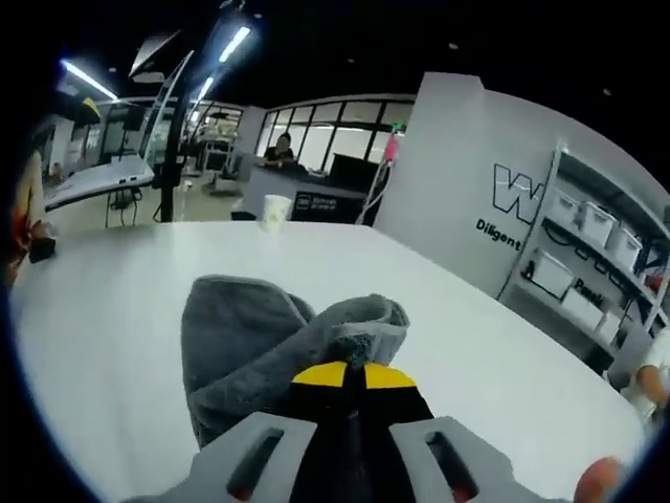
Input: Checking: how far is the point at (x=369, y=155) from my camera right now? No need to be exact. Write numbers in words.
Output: three hundred forty-one centimetres
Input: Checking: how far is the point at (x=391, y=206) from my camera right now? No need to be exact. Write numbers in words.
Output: two hundred fifty-seven centimetres
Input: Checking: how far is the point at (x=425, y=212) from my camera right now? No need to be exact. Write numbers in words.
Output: two hundred thirty-four centimetres
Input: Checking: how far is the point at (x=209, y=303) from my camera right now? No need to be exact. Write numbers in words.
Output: twenty-two centimetres
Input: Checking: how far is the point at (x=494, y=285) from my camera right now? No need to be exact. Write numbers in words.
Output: one hundred ninety-one centimetres
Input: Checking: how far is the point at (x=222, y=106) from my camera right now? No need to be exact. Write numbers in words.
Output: four hundred forty-three centimetres
